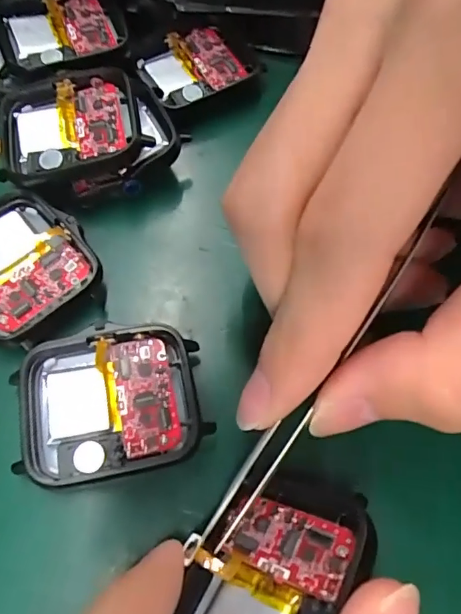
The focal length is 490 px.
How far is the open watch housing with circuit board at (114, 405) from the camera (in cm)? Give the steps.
Endpoints: (20, 423), (215, 424)
Actual span ≈ 5.0 cm
Span in the image = √((215 - 20)² + (424 - 423)²) = 195 px
Distance = focal length × actual span / span in the image = 490 × 5.0 / 195 = 12.6 cm
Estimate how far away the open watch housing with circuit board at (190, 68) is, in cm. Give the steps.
Endpoints: (143, 81), (241, 42)
Actual span ≈ 3.9 cm
Span in the image = √((241 - 143)² + (81 - 42)²) = 105 px
Distance = focal length × actual span / span in the image = 490 × 3.9 / 105 = 18.2 cm
